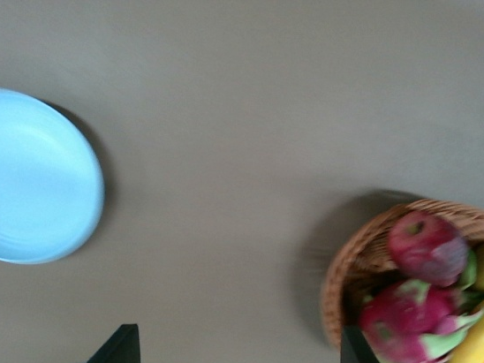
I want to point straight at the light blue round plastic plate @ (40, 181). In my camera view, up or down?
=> Up
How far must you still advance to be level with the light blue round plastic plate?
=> Approx. 24.3 cm
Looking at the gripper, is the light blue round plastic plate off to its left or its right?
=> Left
